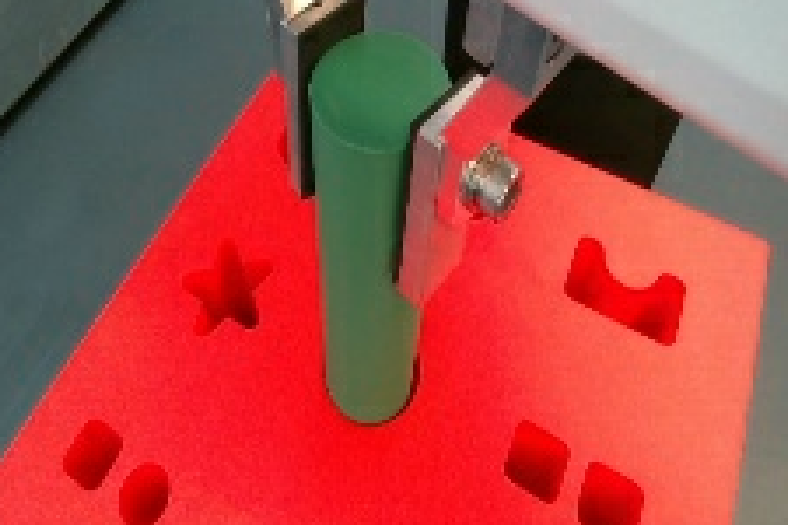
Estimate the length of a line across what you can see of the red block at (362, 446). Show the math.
Actual size ~ 24.0 cm
Edges: (47, 397), (732, 504)
Apparent size = sqrt((732 - 47)**2 + (504 - 397)**2) = 693 px
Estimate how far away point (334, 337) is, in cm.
16.9
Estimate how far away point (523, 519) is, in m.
0.176
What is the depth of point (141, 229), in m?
0.309
